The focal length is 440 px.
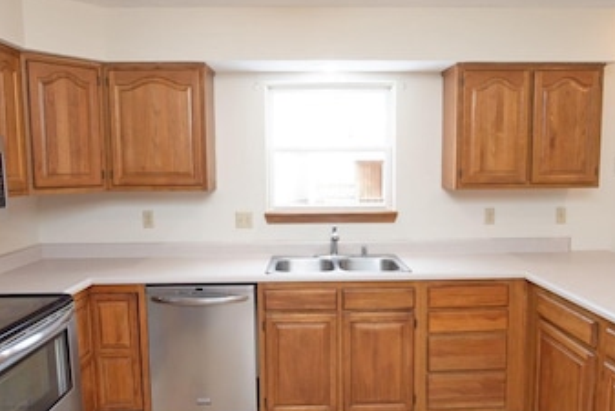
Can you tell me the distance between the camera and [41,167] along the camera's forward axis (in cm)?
247

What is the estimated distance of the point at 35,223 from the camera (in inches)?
115

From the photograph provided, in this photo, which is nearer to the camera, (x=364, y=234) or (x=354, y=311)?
(x=354, y=311)

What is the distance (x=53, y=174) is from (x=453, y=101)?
237cm

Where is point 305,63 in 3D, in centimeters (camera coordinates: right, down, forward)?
(0, -86, 267)

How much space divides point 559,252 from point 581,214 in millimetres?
317

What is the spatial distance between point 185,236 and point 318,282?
107cm

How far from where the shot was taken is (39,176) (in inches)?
97.1

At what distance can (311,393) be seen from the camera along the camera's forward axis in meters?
2.48

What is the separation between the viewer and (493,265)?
2.57m

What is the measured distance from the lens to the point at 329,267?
9.52 feet

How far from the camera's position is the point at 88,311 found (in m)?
2.41

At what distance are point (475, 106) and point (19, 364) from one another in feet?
8.52

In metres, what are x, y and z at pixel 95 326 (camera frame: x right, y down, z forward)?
(-1.15, 0.65, 2.45)

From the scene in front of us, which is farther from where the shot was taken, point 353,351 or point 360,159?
point 360,159

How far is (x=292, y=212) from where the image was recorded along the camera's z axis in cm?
295

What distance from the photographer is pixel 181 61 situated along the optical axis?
260 cm

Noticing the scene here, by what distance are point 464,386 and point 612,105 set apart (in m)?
2.09

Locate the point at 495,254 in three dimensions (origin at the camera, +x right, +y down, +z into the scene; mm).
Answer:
(1242, 322, 2875)

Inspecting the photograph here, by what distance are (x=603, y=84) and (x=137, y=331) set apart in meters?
3.09
